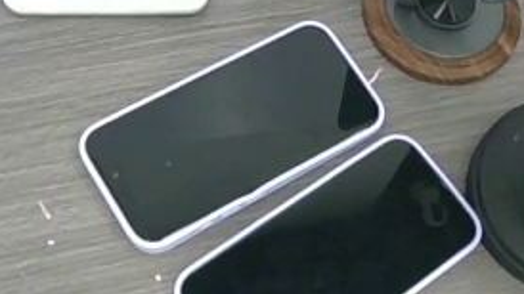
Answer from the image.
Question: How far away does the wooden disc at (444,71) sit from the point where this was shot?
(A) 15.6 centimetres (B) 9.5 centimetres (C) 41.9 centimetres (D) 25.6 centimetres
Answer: (C)

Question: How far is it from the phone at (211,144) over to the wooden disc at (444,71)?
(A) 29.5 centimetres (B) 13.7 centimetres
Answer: (B)

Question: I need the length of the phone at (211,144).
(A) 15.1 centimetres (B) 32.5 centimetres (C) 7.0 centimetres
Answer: (A)

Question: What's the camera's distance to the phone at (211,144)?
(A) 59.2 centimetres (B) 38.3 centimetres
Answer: (B)

